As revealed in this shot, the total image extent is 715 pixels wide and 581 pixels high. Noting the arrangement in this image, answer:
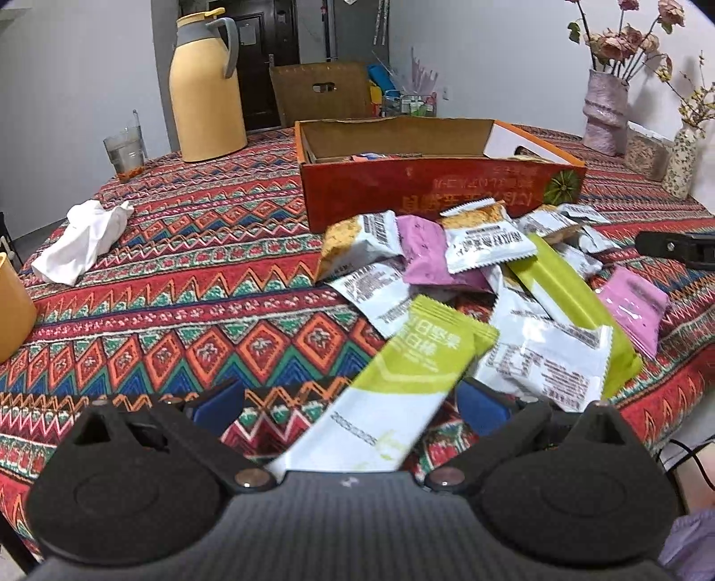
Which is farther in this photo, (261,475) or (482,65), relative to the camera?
(482,65)

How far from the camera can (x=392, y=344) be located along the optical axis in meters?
0.18

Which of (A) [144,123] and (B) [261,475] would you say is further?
(A) [144,123]

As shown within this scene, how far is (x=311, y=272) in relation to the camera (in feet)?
0.87

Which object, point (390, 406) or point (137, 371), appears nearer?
point (390, 406)

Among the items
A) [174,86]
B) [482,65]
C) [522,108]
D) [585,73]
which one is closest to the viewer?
[174,86]

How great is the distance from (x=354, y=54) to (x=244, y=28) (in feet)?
7.32

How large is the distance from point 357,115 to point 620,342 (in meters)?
1.29

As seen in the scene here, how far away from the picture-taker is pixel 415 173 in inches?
11.05

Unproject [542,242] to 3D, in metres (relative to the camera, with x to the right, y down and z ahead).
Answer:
(0.143, -0.042, 0.220)

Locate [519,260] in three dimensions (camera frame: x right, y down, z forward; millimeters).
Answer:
(117, -27, 211)

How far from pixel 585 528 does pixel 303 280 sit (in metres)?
0.24

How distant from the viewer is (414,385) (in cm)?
15.7

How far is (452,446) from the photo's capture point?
148 mm

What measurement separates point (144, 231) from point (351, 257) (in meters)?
0.28

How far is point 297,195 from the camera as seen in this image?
38.8cm

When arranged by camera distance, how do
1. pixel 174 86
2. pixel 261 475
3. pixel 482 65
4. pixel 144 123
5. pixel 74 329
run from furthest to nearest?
pixel 144 123 → pixel 482 65 → pixel 174 86 → pixel 74 329 → pixel 261 475

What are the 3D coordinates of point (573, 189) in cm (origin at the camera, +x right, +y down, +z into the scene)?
(26.0, -12.9, 31.4)

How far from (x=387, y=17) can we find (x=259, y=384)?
3.34 meters

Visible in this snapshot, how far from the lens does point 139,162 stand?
21.46 inches

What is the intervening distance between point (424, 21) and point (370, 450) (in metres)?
2.56

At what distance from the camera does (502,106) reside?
4.176ft

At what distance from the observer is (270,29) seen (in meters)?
3.36
